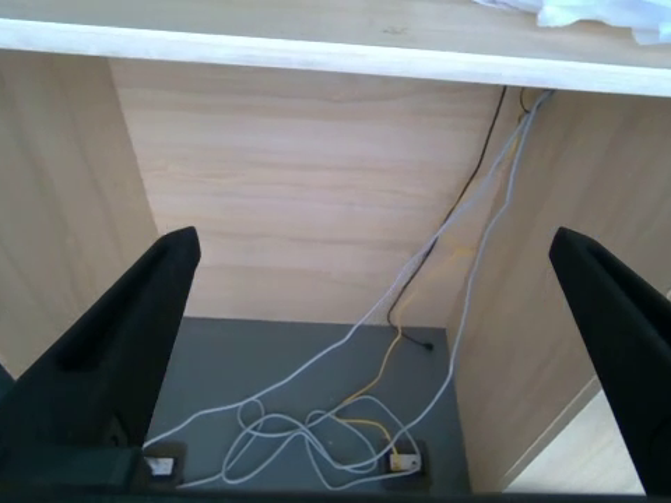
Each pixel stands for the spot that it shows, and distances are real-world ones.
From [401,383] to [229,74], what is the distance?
83.2 centimetres

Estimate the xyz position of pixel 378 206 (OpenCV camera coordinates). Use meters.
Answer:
(0.095, -0.098, 1.023)

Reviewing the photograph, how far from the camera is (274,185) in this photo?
39.06 inches

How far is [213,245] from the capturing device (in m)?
1.12

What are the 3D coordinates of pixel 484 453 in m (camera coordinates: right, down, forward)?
(0.322, 0.436, 0.987)

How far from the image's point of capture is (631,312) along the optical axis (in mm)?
97

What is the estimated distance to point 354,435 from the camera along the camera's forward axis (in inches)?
43.70

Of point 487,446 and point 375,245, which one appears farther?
point 375,245

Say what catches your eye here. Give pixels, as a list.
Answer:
- cables (359, 405)

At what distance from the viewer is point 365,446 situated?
1.09 meters

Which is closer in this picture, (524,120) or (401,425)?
(524,120)

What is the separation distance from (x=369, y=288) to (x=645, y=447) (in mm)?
1123

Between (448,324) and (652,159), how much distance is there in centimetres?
82.6

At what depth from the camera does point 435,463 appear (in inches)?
42.51

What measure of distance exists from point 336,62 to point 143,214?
2.699ft

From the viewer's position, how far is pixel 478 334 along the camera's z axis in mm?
1053

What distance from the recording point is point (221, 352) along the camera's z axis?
123.6 centimetres

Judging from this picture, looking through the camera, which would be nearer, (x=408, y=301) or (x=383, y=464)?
(x=383, y=464)
